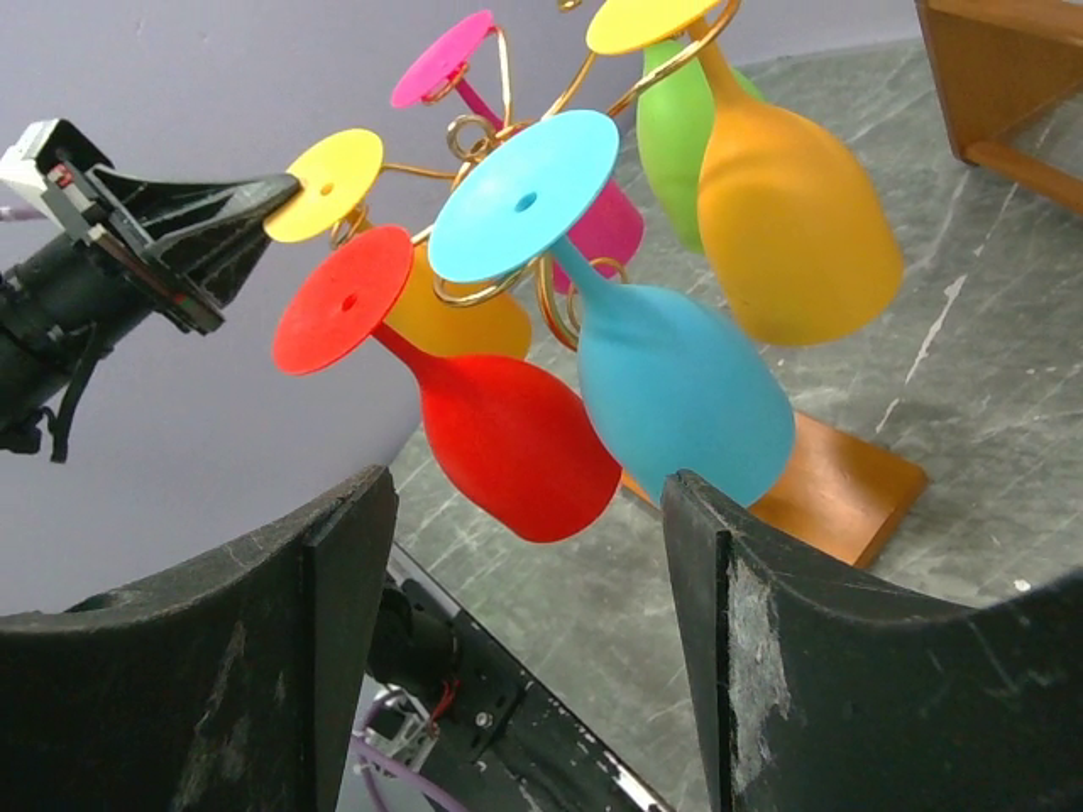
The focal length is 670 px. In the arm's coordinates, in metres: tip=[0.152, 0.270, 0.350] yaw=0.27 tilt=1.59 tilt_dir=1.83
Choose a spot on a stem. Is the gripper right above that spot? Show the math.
Stem: at (467, 93)
Where the gripper would land: (916, 762)
Offset right in the image ≈ -0.073 m
Offset up in the image ≈ 0.308 m
Image right, in the arm's axes = (cos(yaw), sin(yaw)) = (cos(0.27), sin(0.27)) = (0.964, 0.267)
Image up, in the arm's axes = (-sin(yaw), cos(yaw)) = (-0.267, 0.964)
Move = offset right × image right + offset up × image up = -0.073 × (0.964, 0.267) + 0.308 × (-0.267, 0.964) = (-0.153, 0.277) m
Goal = tip + move = (0.152, 0.270) + (-0.153, 0.277) = (-0.001, 0.547) m
Length of the move = √((-0.153)² + 0.277²) = 0.316 m
Lined up (within 0.02 m)? 0.316 ≥ 0.02, so no
